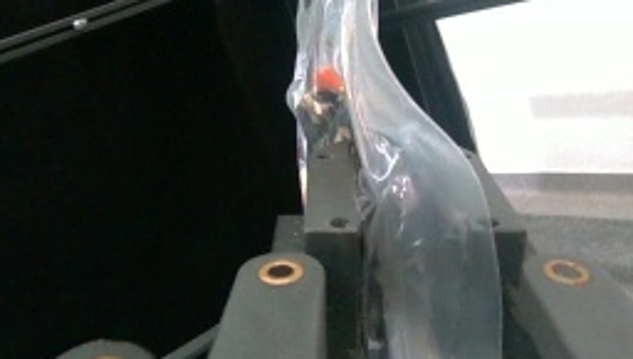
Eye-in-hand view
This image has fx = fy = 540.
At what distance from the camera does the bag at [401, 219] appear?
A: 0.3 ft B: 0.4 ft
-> A: 0.3 ft
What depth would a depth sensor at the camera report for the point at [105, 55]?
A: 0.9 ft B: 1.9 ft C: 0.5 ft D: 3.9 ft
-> D: 3.9 ft
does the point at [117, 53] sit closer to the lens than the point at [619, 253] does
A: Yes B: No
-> A: Yes
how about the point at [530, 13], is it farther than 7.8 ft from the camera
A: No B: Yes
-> A: No
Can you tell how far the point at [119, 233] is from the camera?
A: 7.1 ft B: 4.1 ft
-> B: 4.1 ft
